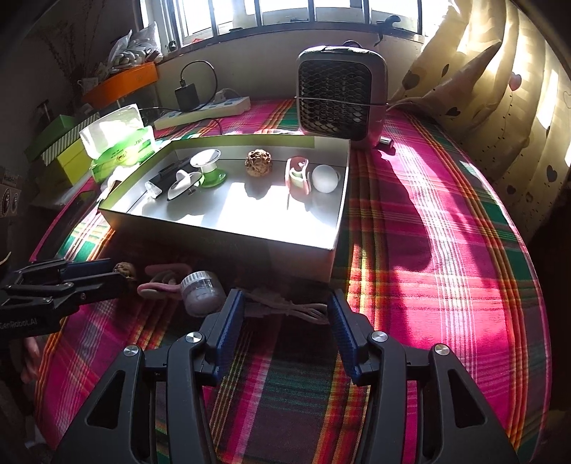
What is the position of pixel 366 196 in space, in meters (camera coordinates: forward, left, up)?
(0.194, -0.078, 0.041)

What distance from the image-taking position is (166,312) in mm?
135

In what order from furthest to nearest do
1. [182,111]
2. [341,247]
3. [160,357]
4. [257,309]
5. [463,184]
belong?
[182,111] > [463,184] > [341,247] > [257,309] > [160,357]

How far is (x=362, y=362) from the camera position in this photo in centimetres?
6.8

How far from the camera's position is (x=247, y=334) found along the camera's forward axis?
123mm

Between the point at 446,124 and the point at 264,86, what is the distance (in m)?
0.48

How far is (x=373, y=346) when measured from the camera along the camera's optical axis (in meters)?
0.07

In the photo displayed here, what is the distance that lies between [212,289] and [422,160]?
28.9 centimetres

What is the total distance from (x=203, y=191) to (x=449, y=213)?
25.5 cm

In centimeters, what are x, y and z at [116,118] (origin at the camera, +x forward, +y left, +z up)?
(26.6, 30.3, 22.0)

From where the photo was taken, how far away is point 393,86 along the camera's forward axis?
1.307ft

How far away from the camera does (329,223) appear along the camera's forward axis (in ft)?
0.57

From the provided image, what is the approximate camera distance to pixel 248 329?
0.12 metres

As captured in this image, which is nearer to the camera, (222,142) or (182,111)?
(222,142)

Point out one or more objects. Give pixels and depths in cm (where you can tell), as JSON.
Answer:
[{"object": "plaid cloth", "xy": [428, 250], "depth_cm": 14.7}, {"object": "power strip", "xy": [204, 111], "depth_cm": 40.7}, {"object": "black charger", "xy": [187, 96], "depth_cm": 40.1}, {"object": "barred window", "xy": [286, 15]}, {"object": "grey fan heater", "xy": [341, 96], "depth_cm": 20.5}, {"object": "cream curtain", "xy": [499, 90]}]

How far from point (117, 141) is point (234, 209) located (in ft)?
1.06

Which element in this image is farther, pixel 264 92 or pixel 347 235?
pixel 264 92

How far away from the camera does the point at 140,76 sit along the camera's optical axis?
1.339 ft
